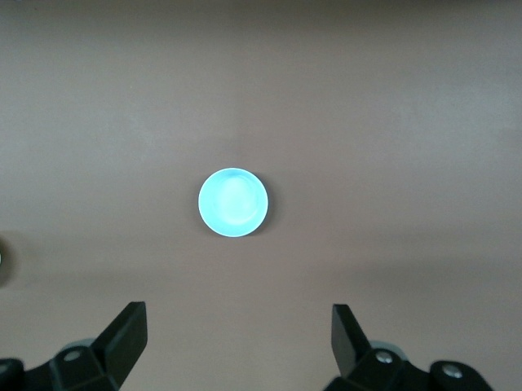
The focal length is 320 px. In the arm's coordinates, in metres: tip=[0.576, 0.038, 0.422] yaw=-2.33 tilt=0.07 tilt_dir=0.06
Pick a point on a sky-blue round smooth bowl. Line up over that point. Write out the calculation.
Sky-blue round smooth bowl: pixel (232, 201)
Where the gripper would land: (267, 213)
Gap right in the image ~ -0.063 m
Gap up in the image ~ 0.023 m
Image right, in the arm's axes = (cos(yaw), sin(yaw)) = (cos(-2.33), sin(-2.33)) = (-0.688, -0.725)
Image up, in the arm's axes = (-sin(yaw), cos(yaw)) = (0.725, -0.688)
Move = gap right * image right + gap up * image up = -0.063 * (-0.688, -0.725) + 0.023 * (0.725, -0.688) = (0.060, 0.030) m
Goal = tip + move = (0.576, 0.038) + (0.060, 0.030) = (0.636, 0.068) m
Length of the move = sqrt(0.060**2 + 0.030**2) = 0.067 m
Lined up to begin with (within 0.02 m)? 0.067 >= 0.02, so no
